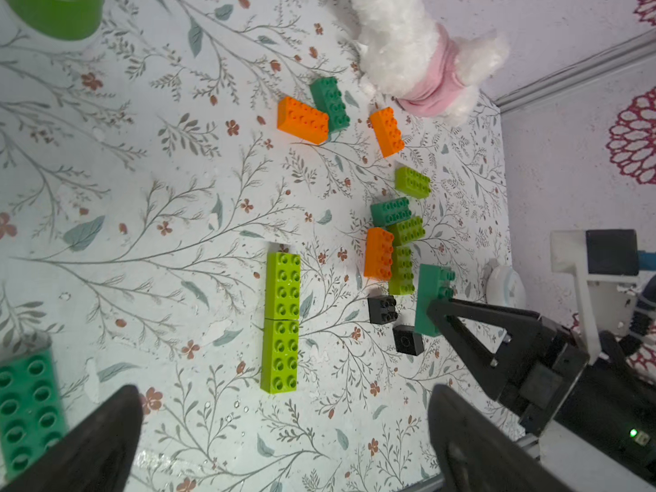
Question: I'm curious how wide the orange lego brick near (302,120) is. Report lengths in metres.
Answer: around 0.037 m

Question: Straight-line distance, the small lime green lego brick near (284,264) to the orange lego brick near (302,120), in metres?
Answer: around 0.158 m

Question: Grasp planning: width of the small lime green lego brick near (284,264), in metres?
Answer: around 0.035 m

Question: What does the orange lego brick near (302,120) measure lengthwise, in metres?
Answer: around 0.066 m

